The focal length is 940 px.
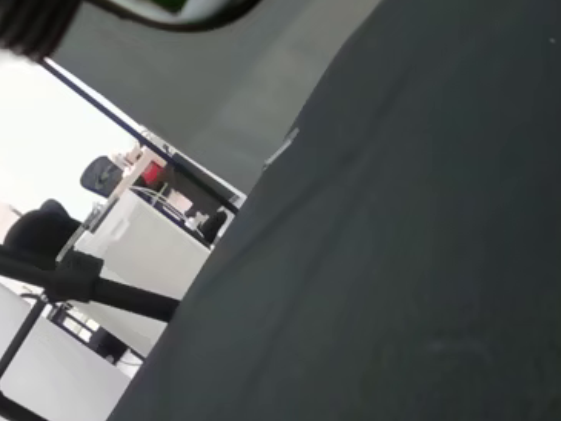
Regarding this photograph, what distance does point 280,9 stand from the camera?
1912 millimetres

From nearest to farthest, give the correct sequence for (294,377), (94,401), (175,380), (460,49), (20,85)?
(294,377) < (460,49) < (175,380) < (94,401) < (20,85)

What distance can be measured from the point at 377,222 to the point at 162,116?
1.871 m

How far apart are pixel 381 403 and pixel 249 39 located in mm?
1774

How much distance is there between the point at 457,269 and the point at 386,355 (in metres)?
0.033

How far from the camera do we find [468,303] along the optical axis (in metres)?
0.255

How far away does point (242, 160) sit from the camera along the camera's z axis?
7.284ft

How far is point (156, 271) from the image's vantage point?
239.3 cm

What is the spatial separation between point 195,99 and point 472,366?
6.402ft

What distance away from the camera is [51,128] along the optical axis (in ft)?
21.761

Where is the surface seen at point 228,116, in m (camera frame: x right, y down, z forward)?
(-0.119, -0.215, 2.145)

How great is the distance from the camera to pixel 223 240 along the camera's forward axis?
0.700 meters

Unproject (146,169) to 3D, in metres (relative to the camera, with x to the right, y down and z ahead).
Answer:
(-0.755, -0.231, 5.291)

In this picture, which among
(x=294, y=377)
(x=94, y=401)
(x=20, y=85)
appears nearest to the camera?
(x=294, y=377)

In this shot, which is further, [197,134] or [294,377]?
[197,134]

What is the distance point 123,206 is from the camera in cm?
245.5

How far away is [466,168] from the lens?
33.4cm

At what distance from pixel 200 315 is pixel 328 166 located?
12.1 cm

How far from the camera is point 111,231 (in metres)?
2.392

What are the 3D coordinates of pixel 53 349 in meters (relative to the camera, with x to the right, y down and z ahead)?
(-0.569, 0.348, 2.311)

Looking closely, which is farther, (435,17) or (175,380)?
(435,17)

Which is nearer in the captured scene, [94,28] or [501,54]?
[501,54]

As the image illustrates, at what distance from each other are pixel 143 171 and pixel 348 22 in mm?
3518
